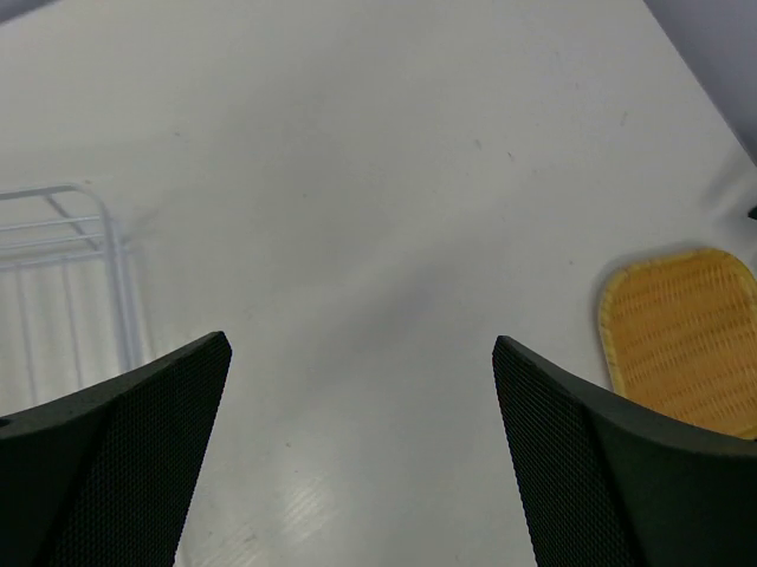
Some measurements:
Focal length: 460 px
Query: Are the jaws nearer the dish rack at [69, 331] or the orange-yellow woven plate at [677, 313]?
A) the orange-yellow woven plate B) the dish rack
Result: B
